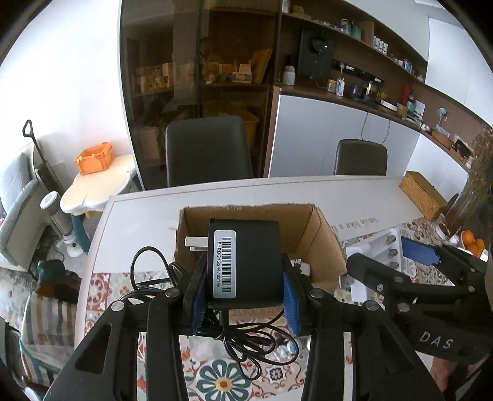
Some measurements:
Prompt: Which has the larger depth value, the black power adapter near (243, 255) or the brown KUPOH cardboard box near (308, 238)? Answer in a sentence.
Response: Between the black power adapter near (243, 255) and the brown KUPOH cardboard box near (308, 238), the one lying at greater depth is the brown KUPOH cardboard box.

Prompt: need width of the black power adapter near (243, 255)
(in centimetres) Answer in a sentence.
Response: The breadth of the black power adapter near (243, 255) is about 4.2 cm.

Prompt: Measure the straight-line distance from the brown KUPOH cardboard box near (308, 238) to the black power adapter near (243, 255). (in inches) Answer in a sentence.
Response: The direct distance between the brown KUPOH cardboard box near (308, 238) and the black power adapter near (243, 255) works out to 11.0 in.

